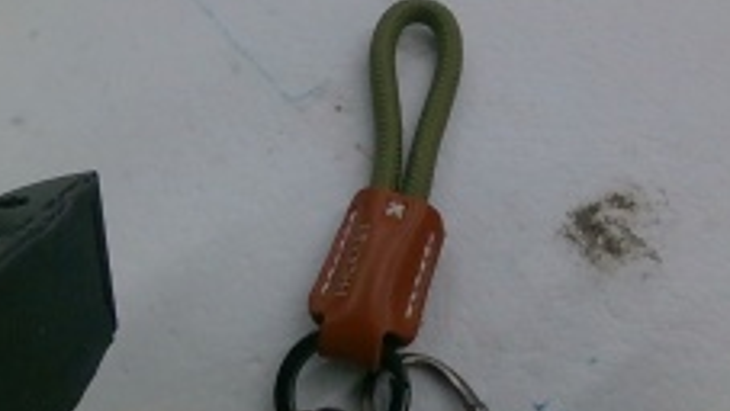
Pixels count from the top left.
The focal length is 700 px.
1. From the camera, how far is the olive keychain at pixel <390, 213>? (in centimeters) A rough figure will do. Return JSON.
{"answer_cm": 16}
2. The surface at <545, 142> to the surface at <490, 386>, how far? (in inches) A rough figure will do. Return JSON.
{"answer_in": 3}
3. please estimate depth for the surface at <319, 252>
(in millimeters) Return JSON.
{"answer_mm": 166}
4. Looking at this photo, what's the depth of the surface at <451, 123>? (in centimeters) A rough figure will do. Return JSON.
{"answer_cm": 18}
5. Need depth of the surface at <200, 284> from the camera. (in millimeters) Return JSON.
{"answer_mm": 161}
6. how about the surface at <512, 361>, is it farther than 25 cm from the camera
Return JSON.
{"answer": false}
